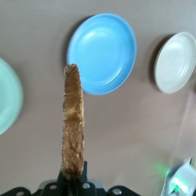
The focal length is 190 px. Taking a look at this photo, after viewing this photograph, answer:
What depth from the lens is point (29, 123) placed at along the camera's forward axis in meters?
0.45

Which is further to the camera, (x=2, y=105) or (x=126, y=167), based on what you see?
(x=126, y=167)

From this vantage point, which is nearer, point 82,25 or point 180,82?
point 82,25

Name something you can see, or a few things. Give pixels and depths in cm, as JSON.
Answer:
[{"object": "slice", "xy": [74, 123], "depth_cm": 12.4}]

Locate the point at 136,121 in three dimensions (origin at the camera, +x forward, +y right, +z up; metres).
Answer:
(0.660, 0.131, -0.082)

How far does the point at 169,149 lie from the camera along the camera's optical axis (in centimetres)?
85.0

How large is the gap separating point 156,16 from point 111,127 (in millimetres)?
356

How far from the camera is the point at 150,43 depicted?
573mm

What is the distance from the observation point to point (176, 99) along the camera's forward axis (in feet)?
2.45

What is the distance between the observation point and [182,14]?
1.982 ft

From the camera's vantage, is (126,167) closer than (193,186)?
Yes

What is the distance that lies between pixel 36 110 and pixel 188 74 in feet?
1.79

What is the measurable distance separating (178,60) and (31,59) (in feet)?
1.64

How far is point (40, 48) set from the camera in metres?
0.40

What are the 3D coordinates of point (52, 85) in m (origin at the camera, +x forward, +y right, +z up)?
(0.447, -0.109, 0.031)

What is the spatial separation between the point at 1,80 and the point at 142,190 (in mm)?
768

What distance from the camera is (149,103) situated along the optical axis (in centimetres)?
66.5

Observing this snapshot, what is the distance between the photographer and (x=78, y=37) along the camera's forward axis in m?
0.43
